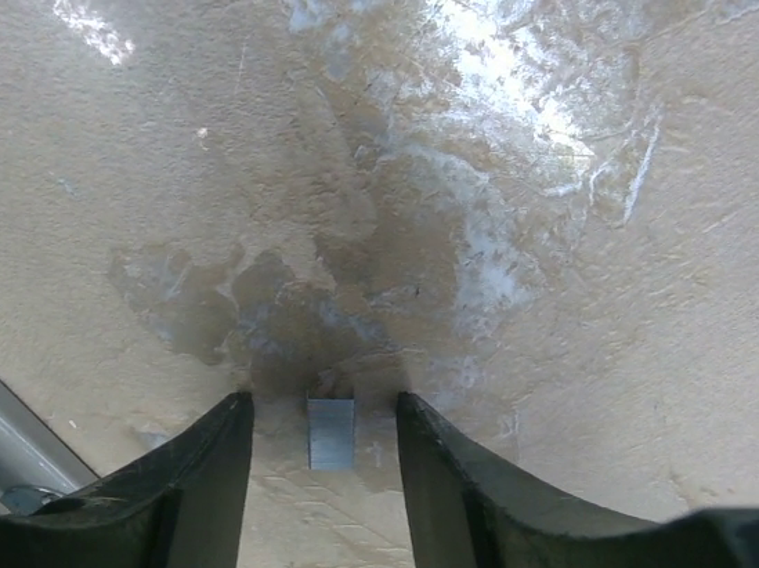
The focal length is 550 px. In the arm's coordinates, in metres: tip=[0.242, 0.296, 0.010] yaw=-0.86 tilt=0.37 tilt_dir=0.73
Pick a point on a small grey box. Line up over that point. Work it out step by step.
Small grey box: at (332, 415)
Spot straight below the gripper: (323, 405)
Error right in the picture ~ 0.002 m
Error up in the picture ~ -0.003 m
Picture right, in the arm's axes = (cos(yaw), sin(yaw)) = (cos(-0.86), sin(-0.86)) = (0.652, -0.758)
Picture up, in the arm's axes = (-sin(yaw), cos(yaw)) = (0.758, 0.652)
Move = error right * picture right + error up * picture up = 0.002 * (0.652, -0.758) + (-0.003) * (0.758, 0.652) = (-0.001, -0.003) m
New position = tip + move = (0.242, 0.296) + (-0.001, -0.003) = (0.241, 0.293) m
Length of the move = sqrt((-0.001)**2 + (-0.003)**2) = 0.003 m
Lined up already (within 0.02 m)? 0.003 < 0.02, so yes
